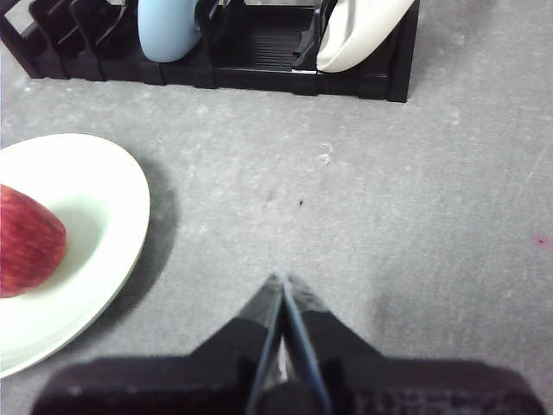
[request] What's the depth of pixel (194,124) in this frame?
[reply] Approx. 13.9 in
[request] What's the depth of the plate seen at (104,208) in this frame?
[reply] Approx. 12.3 in
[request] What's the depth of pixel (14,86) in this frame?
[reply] Approx. 16.7 in
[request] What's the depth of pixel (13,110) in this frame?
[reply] Approx. 15.8 in
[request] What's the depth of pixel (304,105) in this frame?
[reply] Approx. 13.7 in
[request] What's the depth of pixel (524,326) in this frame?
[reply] Approx. 8.8 in
